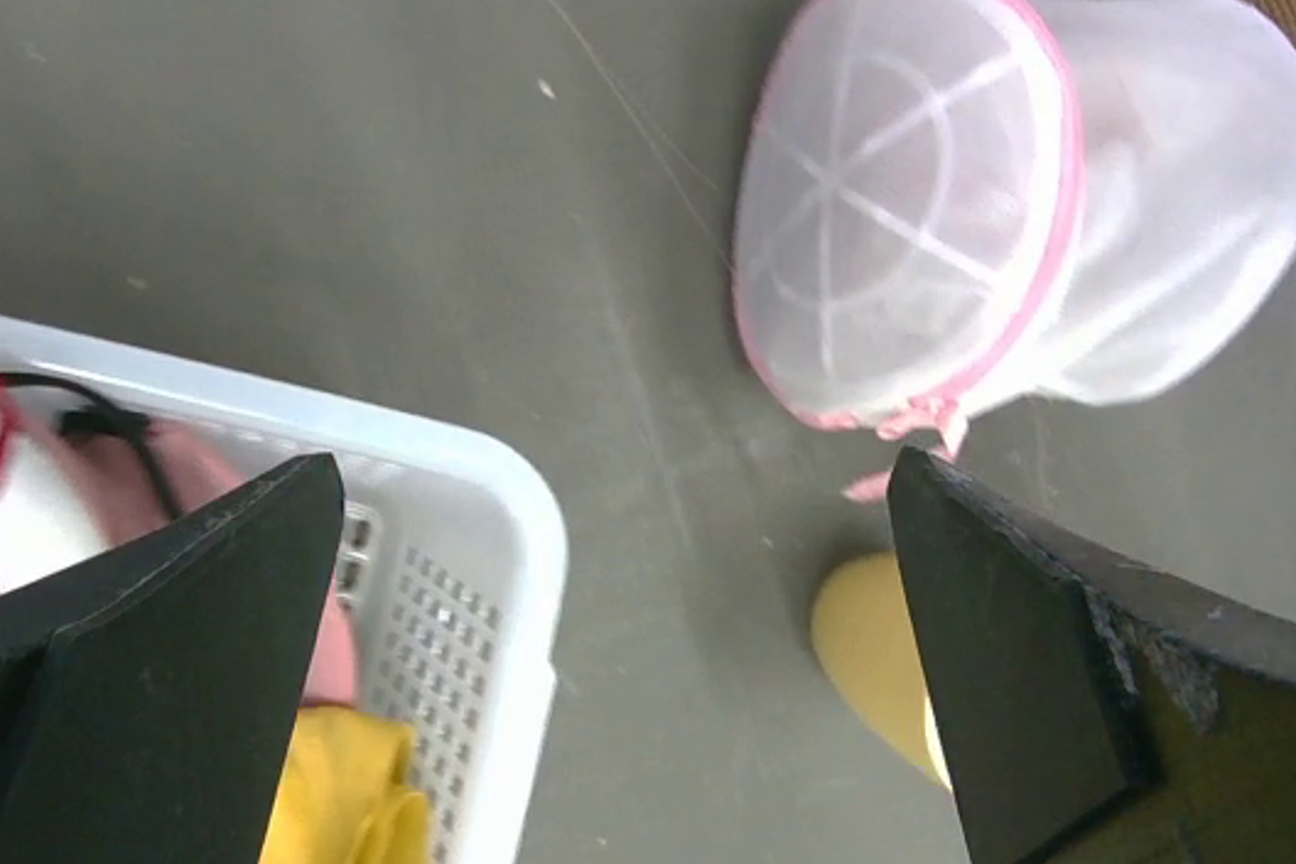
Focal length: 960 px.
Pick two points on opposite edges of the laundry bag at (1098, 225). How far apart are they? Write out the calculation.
True size ≈ 18.8 cm
Edge pixels: (745, 178), (1294, 252)
Size in pixels = √((1294 − 745)² + (252 − 178)²) = 554 px
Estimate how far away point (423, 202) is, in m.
0.37
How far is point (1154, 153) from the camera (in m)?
0.32
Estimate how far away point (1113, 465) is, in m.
0.47
